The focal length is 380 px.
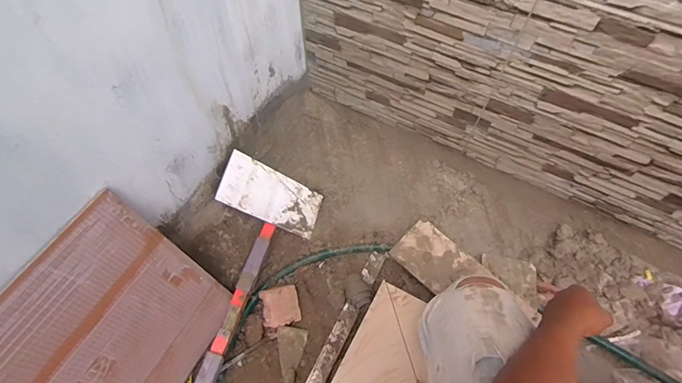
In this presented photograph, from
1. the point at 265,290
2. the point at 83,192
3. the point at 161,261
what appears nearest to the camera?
the point at 83,192

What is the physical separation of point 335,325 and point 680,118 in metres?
0.679

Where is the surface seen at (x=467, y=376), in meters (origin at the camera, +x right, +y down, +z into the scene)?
(0.158, 0.230, 0.475)

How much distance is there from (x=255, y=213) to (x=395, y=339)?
1.210 feet

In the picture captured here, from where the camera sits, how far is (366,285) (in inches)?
30.97

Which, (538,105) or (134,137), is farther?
(538,105)

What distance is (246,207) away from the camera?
778 millimetres

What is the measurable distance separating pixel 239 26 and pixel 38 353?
553mm

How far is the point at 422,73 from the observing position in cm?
72.9

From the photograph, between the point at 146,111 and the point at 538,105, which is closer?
the point at 146,111

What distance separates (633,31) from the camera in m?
0.503

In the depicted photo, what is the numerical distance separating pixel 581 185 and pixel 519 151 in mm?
136

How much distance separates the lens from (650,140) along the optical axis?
0.609m

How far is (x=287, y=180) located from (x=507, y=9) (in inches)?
20.45

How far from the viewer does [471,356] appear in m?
0.483

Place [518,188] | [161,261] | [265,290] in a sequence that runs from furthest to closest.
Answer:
[518,188] → [265,290] → [161,261]

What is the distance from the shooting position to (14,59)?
1.193 feet

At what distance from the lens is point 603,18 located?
1.671 ft

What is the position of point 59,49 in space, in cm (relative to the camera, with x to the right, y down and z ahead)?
(-29.0, -14.7, 39.4)

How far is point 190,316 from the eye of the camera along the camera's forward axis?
0.708 m

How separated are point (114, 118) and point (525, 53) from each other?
1.977 ft

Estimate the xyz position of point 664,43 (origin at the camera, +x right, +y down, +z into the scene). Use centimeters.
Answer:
(42.1, -19.3, 49.7)

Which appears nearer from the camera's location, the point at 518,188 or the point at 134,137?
the point at 134,137
